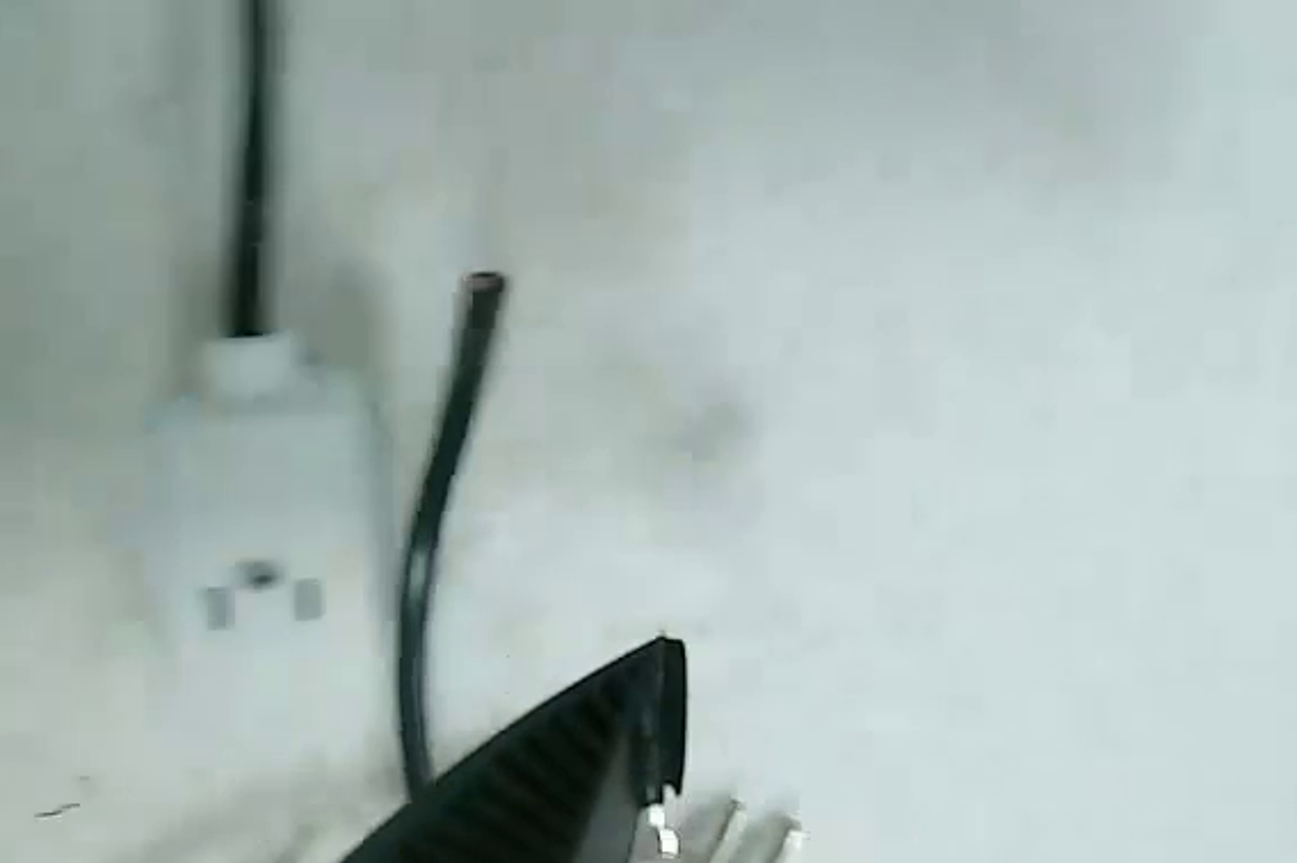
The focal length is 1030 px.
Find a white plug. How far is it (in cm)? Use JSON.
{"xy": [268, 576], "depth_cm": 16.8}
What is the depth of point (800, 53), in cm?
15.0
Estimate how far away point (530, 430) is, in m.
0.165
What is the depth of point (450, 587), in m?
0.172
